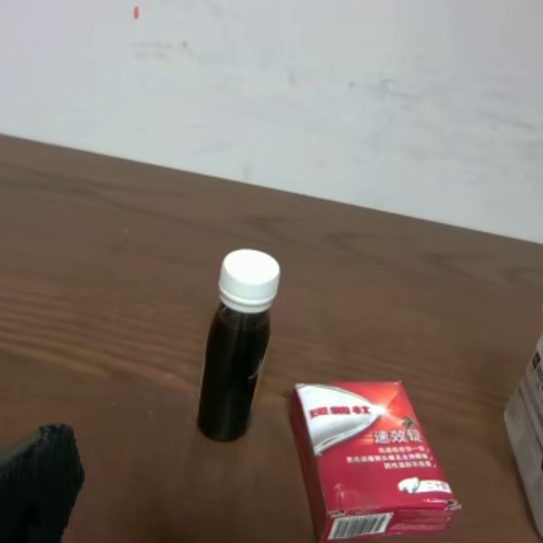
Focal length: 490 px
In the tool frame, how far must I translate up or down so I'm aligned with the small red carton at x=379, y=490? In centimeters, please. down 13.3 cm
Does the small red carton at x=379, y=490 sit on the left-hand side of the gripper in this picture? nope
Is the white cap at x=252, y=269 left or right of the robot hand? left
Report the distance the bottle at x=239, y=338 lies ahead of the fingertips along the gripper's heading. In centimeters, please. about 13.9 cm
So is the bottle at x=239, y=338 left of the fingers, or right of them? left
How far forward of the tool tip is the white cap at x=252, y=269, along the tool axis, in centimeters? about 14.4 cm
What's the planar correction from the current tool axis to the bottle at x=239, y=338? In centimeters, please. left 3.1 cm, then down 6.8 cm
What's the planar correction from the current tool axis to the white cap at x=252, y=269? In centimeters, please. left 2.3 cm, then down 3.1 cm
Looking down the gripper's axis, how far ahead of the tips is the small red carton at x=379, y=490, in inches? about 3.9 in
